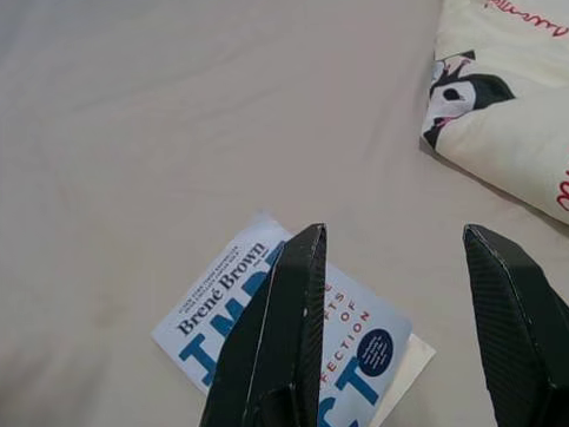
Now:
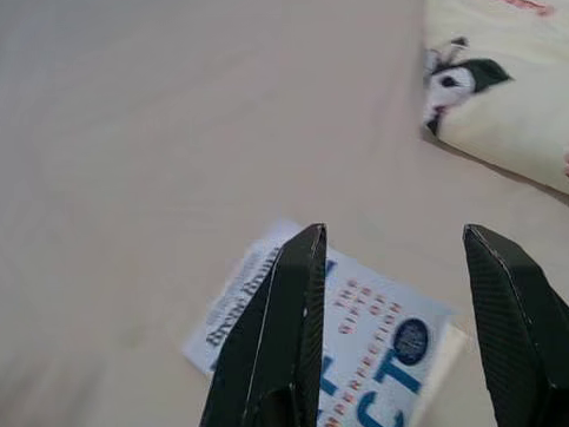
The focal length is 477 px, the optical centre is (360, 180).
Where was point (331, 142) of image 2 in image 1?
[329, 143]
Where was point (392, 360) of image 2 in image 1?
[356, 369]
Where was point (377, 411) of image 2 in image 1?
[334, 418]
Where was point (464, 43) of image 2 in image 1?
[473, 56]
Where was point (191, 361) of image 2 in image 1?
[161, 347]
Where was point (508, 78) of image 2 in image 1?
[512, 97]
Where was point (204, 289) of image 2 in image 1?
[184, 277]
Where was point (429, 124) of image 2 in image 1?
[426, 135]
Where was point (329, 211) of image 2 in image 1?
[317, 212]
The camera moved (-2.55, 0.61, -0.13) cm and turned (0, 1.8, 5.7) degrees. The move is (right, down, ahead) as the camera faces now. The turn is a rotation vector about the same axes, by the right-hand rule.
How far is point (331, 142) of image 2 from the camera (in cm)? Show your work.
Same point in image 1: (329, 143)
Lens distortion: small
Without the rotation = (329, 143) rotated by (0, -1.8, -5.7) degrees = (310, 147)
Disparity in x = 310 - 331 = -21 px
Pixels from centre = 310 - 360 = -50 px
Depth = (focal length × move right - pixels from centre × move ahead) / disparity = (477 × (-2.55) - (-50) × (-0.13)) / (-21) = (-1216.35 - 6.5) / (-21) = -1222.85 / (-21) = 58.2 cm
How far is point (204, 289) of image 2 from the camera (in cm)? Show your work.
Same point in image 1: (184, 277)
Lens distortion: small
Without the rotation = (184, 277) rotated by (0, -1.8, -5.7) degrees = (177, 296)
Disparity in x = 177 - 204 = -27 px
Pixels from centre = 177 - 360 = -183 px
Depth = (focal length × move right - pixels from centre × move ahead) / disparity = (477 × (-2.55) - (-183) × (-0.13)) / (-27) = (-1216.35 - 23.79) / (-27) = -1240.14 / (-27) = 45.9 cm
